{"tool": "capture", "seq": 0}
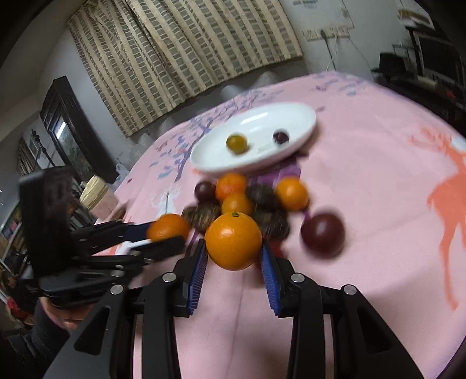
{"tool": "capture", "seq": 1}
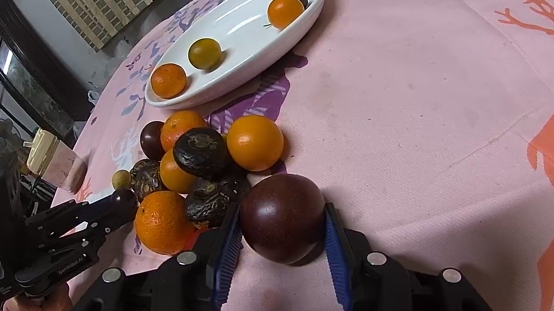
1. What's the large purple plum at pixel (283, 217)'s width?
~0.037 m
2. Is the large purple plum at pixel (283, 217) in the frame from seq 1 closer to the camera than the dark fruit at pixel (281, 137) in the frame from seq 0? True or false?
true
